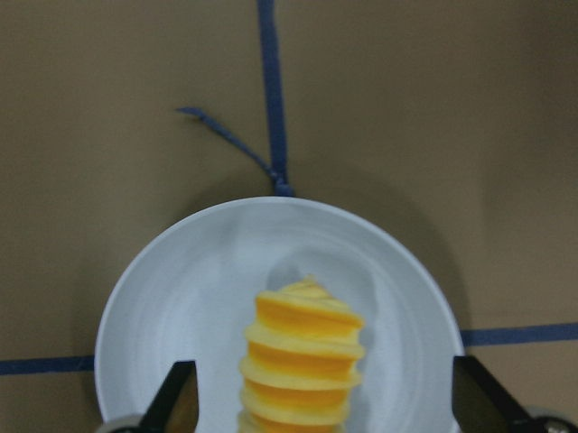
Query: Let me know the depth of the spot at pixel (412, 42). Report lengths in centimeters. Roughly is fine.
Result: 23 centimeters.
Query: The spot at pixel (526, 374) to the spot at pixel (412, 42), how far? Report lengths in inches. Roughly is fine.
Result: 8 inches.
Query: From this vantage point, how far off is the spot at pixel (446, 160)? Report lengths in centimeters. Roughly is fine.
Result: 23 centimeters.
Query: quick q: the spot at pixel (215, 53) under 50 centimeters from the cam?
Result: Yes.
